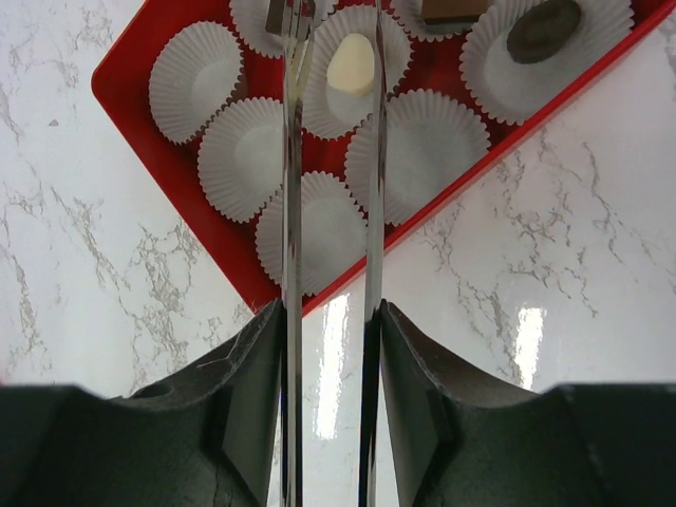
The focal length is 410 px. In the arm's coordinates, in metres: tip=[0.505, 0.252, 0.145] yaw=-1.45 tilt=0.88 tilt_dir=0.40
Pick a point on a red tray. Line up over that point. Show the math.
Red tray: at (120, 78)
Going straight down, the gripper lands at: (394, 279)
Offset right in the image ≈ -0.165 m
Offset up in the image ≈ 0.131 m
Image right, in the arm's axes = (cos(yaw), sin(yaw)) = (cos(-1.45), sin(-1.45)) = (0.121, -0.993)
Image up, in the arm's axes = (-sin(yaw), cos(yaw)) = (0.993, 0.121)
Move = offset right * image right + offset up * image up = -0.165 * (0.121, -0.993) + 0.131 * (0.993, 0.121) = (0.110, 0.180) m
Target = tip + move = (0.505, 0.252) + (0.110, 0.180) = (0.615, 0.432) m
Length of the move = sqrt(0.110^2 + 0.180^2) = 0.211 m
Lined up to begin with (within 0.02 m)? 0.211 >= 0.02, so no
